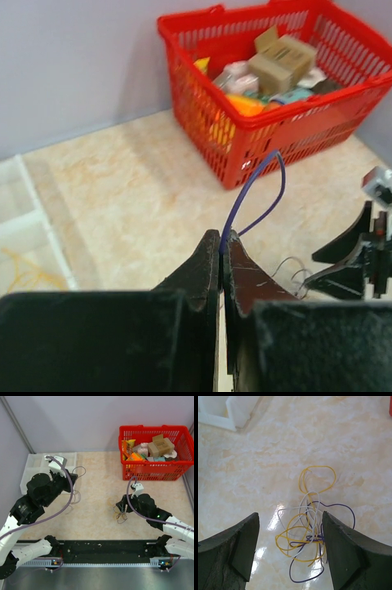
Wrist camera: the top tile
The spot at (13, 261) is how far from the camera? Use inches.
about 22.3 in
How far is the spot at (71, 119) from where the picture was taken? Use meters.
about 0.724 m
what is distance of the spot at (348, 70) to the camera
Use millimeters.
about 745 mm
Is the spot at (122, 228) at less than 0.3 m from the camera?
no
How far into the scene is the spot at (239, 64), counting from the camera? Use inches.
about 29.3 in
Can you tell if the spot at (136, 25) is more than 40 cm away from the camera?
yes
